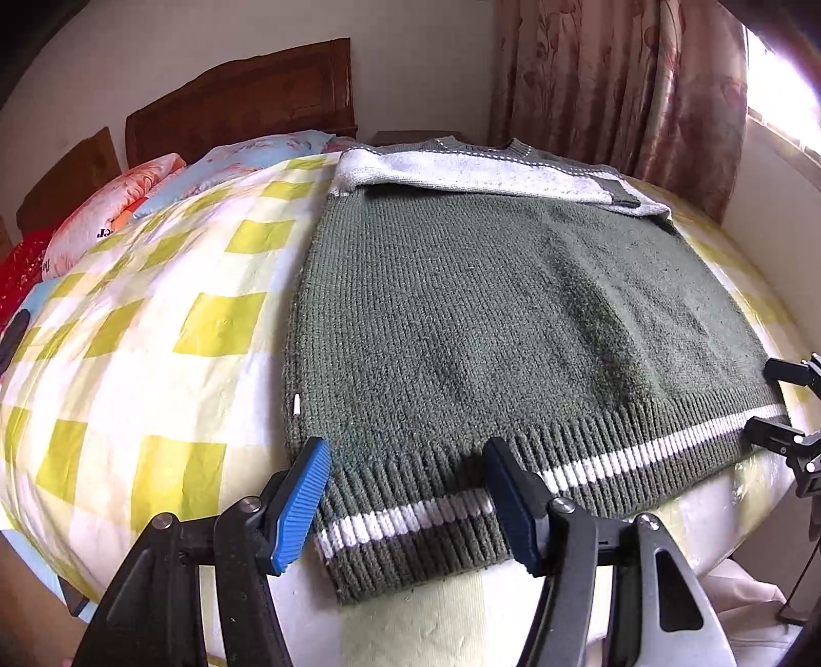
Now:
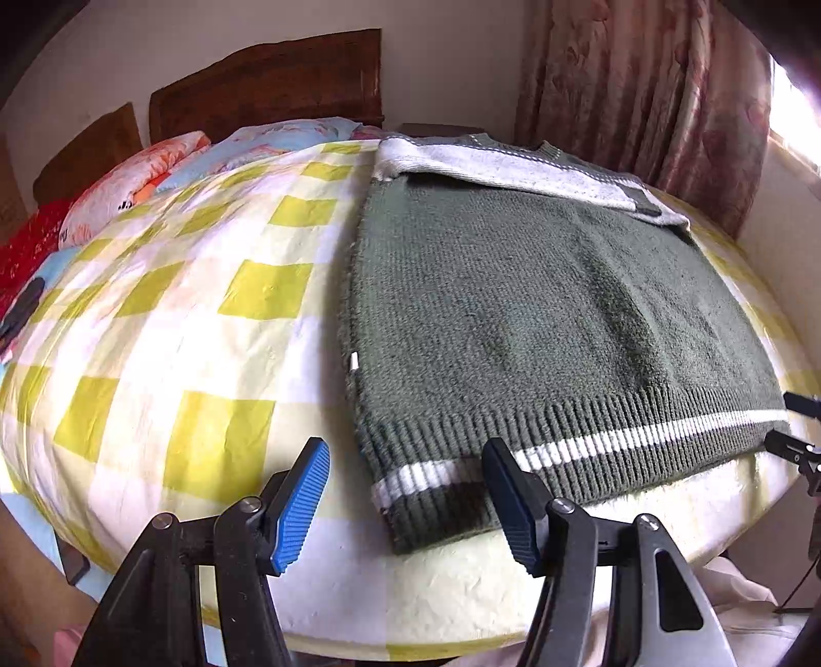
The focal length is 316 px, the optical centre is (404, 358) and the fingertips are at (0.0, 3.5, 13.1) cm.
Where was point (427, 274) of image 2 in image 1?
[379, 296]
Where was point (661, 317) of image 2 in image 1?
[644, 318]
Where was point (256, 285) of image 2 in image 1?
[210, 320]
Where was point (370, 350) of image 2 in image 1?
[313, 391]
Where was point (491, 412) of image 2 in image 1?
[444, 449]
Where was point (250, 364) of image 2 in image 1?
[203, 404]
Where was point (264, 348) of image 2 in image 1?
[216, 388]
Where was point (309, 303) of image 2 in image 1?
[259, 337]
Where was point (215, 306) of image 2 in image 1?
[171, 344]
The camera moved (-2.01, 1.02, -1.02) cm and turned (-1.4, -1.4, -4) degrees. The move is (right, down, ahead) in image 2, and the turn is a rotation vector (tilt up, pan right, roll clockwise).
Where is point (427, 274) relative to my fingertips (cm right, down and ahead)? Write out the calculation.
Match in image 1: (379, 296)
Lens distortion: small
Corrected for the turn = (379, 296) rotated by (1.4, 1.4, 4) degrees = (391, 287)
Disparity in x = 391 - 427 = -36 px
Pixels from centre = 391 - 404 = -13 px
Depth = (focal length × move right - pixels from centre × move ahead) / disparity = (316 × (-2.01) - (-13) × (-1.02)) / (-36) = (-635.16 - 13.26) / (-36) = -648.42 / (-36) = 18.0 cm
Right of the camera = (x - centre x) × depth / focal length = (427 - 404) × 18.0 / 316 = 1.3 cm
Down from the camera = (y - centre y) × depth / focal length = (274 - 358) × 18.0 / 316 = -4.8 cm
Offset = (right, down, depth) - fingertips = (1.3, -4.8, 18.0) - (0.0, 3.5, 13.1) = (1.3, -8.3, 4.9) cm
If I closed now, would that point be between the fingertips? no
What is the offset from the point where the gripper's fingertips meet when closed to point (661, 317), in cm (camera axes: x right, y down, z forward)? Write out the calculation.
Match in image 1: (644, 318)
Lens distortion: too large to triangulate
Depth ≈ 16.0 cm
Right of the camera ≈ 17.5 cm
Down from the camera ≈ -2.8 cm
Offset = (right, down, depth) - fingertips = (17.5, -2.8, 16.0) - (0.0, 3.5, 13.1) = (17.5, -6.3, 2.9) cm
If I closed now, would that point be between the fingertips? no
